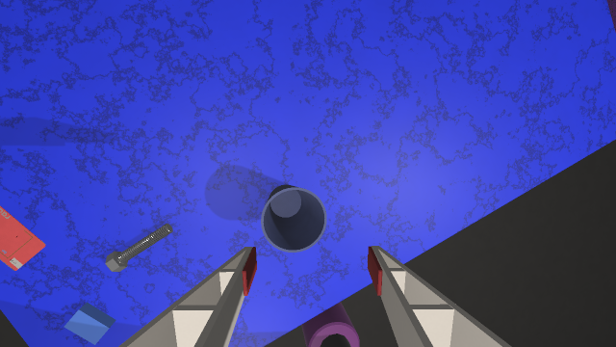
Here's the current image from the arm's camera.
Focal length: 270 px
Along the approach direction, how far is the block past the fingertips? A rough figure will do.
The block lies ahead of the gripper tips, along the gripper axis, by 0.21 metres.

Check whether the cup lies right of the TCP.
No

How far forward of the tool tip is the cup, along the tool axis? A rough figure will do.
Along the gripper's pointing direction, the cup lies ahead of the fingertips by 0.28 metres.

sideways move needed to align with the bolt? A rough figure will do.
Compared with the fingertips, the bolt sits off to the side by 0.25 metres to the left.

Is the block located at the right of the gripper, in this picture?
No

